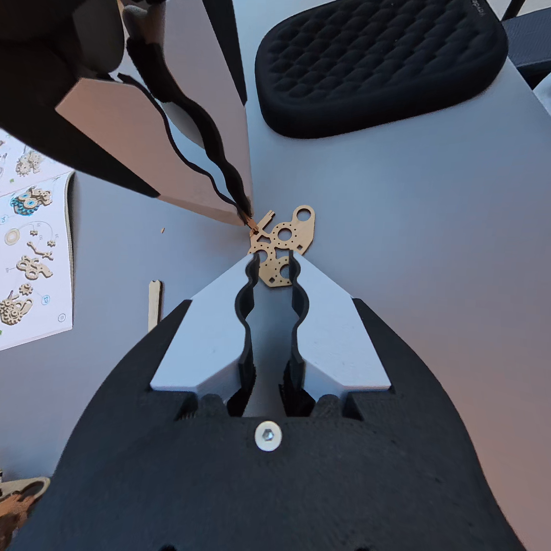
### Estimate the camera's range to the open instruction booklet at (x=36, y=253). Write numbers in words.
One hundred ninety-six millimetres

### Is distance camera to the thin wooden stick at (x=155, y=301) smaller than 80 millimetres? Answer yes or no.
No

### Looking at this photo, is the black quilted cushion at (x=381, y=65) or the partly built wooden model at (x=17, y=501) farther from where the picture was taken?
The black quilted cushion

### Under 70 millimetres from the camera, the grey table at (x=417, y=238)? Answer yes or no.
No

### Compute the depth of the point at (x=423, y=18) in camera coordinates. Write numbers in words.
One hundred seventy-eight millimetres

